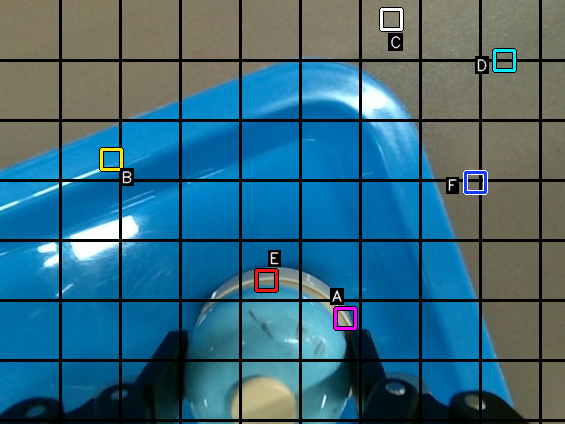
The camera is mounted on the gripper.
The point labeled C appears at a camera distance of sixteen centimetres.
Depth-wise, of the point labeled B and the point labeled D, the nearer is the point labeled B.
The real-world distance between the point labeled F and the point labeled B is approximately fourteen centimetres.
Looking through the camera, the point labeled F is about sixteen centimetres away.
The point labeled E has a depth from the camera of fifteen centimetres.
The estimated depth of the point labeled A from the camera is fifteen centimetres.
